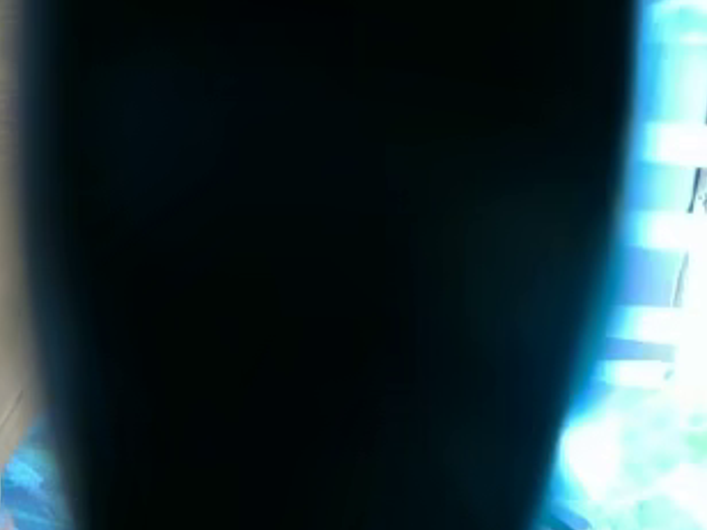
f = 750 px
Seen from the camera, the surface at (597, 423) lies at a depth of 118.5 centimeters.
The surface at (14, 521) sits 76.9 centimeters from the camera.
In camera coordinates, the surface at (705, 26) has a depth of 96.8 centimeters.
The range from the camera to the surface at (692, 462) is 120.7 centimeters.
